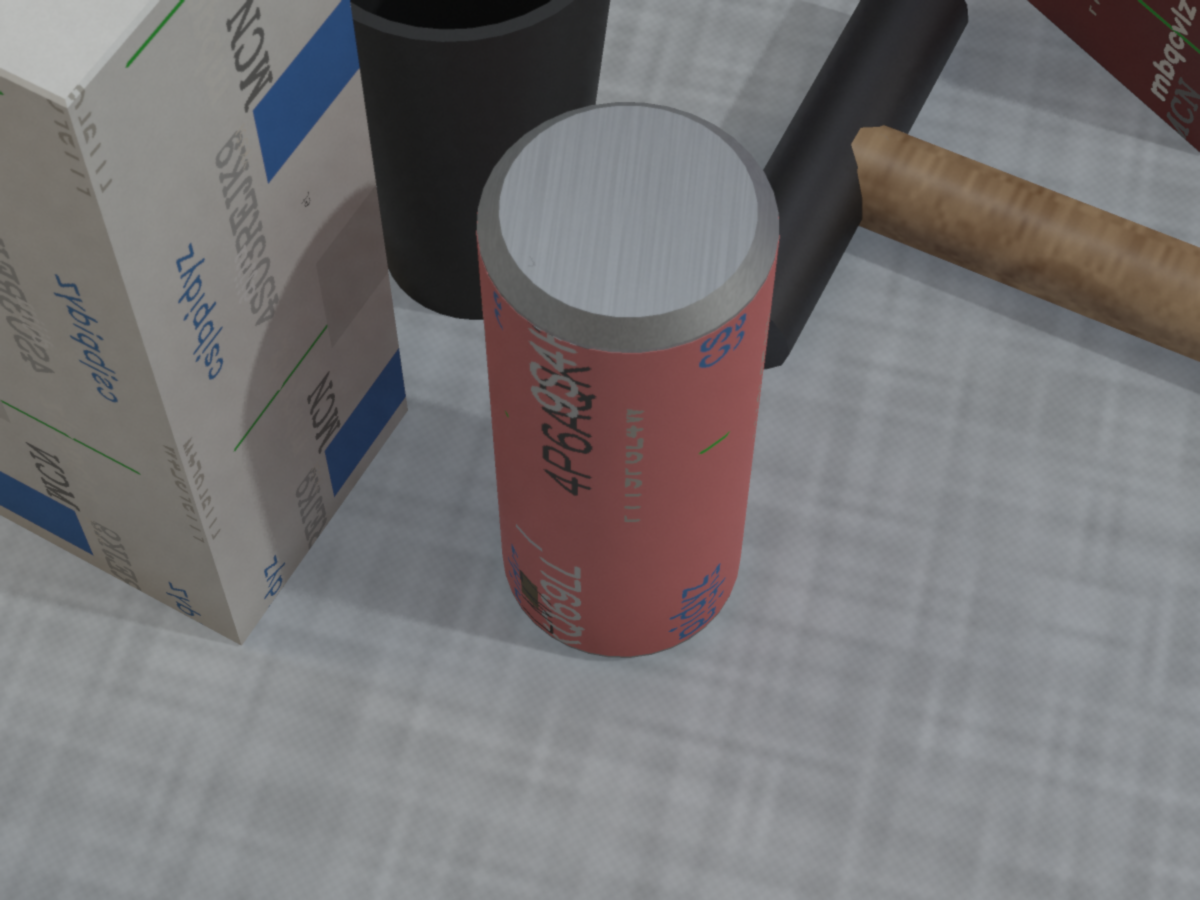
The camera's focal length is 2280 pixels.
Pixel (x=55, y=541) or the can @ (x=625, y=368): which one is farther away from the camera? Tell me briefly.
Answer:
Pixel (x=55, y=541), by depth.
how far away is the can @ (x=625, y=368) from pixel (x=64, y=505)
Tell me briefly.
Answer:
Around 0.154 meters, point to point.
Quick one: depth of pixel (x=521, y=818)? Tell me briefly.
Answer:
Roughly 0.482 meters.
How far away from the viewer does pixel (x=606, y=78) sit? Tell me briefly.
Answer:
Maybe 0.580 meters.
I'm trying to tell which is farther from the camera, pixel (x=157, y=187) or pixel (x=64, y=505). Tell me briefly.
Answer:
Pixel (x=64, y=505), it's more distant.
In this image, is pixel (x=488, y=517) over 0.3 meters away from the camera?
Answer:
Yes
